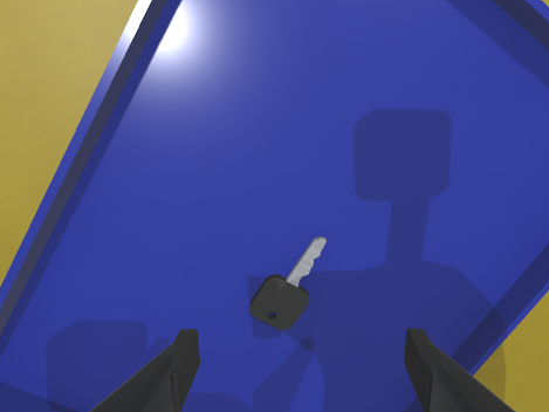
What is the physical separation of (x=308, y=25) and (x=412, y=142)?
6.3 cm

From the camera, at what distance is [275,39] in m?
0.155

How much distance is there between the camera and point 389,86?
159mm

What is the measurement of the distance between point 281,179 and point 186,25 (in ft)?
0.224

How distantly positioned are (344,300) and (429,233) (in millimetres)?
51

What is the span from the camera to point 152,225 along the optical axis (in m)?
0.175

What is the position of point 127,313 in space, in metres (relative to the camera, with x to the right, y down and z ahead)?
(-0.068, 0.050, 0.187)

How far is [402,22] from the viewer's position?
0.153 metres

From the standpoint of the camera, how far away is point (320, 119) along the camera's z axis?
16.3 cm

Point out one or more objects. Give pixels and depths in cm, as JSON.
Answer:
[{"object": "key", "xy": [286, 292], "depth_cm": 18.1}, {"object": "tray", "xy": [290, 148], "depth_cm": 16.6}]

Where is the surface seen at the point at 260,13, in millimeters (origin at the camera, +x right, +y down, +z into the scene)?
(-5, -72, 152)

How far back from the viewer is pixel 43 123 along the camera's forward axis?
166 millimetres

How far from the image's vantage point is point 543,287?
17.0 centimetres

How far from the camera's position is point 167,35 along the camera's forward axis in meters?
0.154
